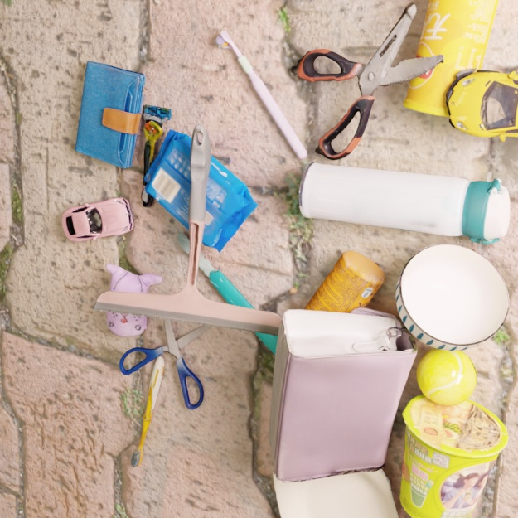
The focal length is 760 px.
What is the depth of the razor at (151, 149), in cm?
104.4
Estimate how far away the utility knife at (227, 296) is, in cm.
101.6
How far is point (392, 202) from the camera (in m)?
0.817
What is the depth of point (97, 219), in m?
1.084
